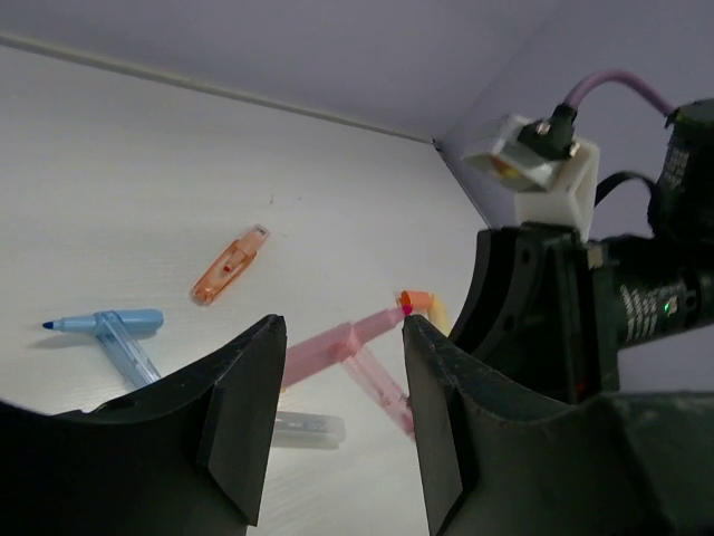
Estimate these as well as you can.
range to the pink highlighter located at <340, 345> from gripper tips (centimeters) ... 7
